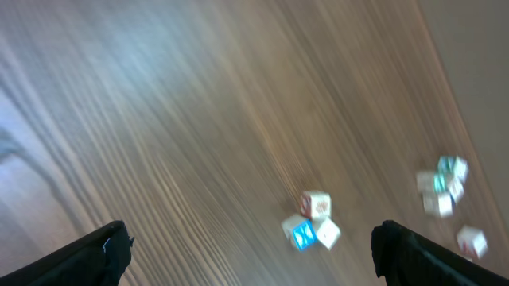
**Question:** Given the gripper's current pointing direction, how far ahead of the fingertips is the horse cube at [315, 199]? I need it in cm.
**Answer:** 20.8 cm

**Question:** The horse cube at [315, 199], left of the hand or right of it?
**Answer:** right

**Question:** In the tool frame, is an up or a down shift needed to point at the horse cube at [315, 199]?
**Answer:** down

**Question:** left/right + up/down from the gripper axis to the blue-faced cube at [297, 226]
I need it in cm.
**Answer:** right by 5.7 cm and down by 17.5 cm

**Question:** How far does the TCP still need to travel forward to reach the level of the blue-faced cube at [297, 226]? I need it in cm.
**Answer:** 18.5 cm

